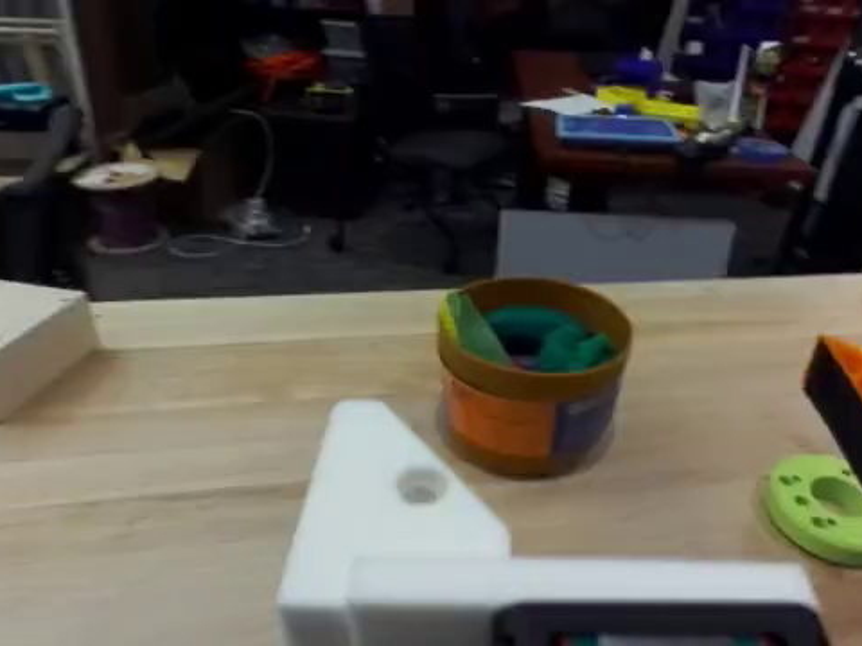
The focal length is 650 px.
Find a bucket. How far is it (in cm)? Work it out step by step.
Position in the image: (525, 419)
Opposite edges: (444, 377), (620, 377)
Size in pixels = 620 - 444 = 176 px
Actual size ≈ 11.9 cm
Depth = focal length × actual size / size in pixels = 650 × 11.9 / 176 = 43.9 cm
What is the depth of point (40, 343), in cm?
50.7
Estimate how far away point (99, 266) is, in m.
2.575
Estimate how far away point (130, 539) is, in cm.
40.0
